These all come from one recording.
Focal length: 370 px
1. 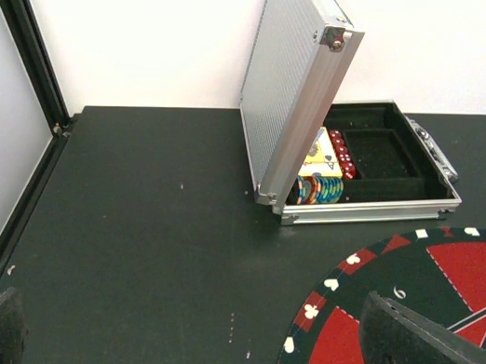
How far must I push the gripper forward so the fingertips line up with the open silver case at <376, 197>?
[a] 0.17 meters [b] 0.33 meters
b
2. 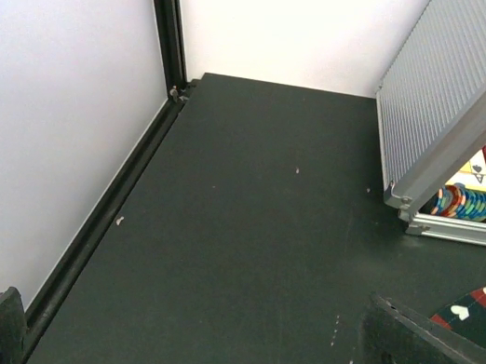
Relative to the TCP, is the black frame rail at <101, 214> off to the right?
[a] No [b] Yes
a
